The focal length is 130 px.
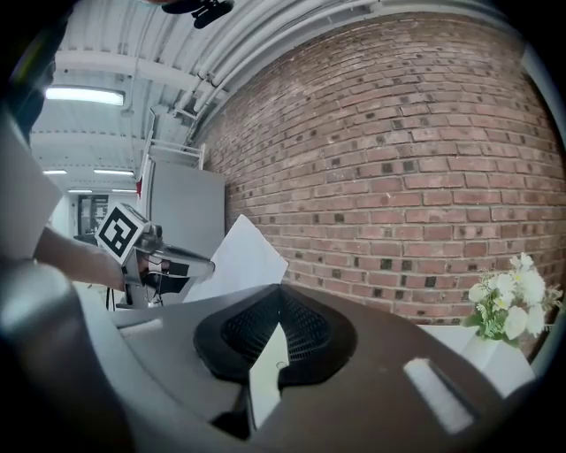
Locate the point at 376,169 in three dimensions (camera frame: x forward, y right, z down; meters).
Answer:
(0.423, 0.352, -0.201)

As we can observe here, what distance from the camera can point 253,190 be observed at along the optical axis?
0.845 m

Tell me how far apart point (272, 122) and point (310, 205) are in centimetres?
60.7

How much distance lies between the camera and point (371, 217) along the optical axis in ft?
1.456

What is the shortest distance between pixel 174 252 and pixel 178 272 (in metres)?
0.045

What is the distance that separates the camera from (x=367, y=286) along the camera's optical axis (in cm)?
44.9

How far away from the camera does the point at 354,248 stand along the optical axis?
485 mm

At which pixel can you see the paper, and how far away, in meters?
(240, 257), 0.249 meters

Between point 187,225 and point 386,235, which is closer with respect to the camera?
point 386,235

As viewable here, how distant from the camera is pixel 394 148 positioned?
37.1 cm

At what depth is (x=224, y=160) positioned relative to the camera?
3.608 ft

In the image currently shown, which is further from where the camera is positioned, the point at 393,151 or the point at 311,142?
the point at 311,142

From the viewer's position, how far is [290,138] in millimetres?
654

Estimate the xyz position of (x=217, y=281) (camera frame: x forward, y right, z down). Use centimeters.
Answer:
(22.1, -12.0, 10.9)

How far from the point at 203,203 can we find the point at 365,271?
984 millimetres

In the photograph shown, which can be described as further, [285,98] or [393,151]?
[285,98]

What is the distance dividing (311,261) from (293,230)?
6.91 inches

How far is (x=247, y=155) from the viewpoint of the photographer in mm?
884
